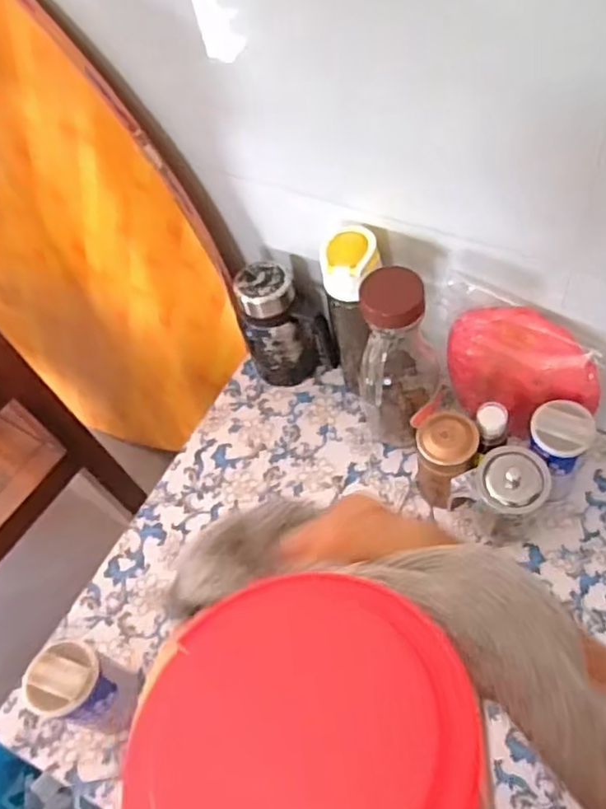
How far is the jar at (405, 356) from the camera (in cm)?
72.7
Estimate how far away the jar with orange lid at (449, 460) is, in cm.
73.5
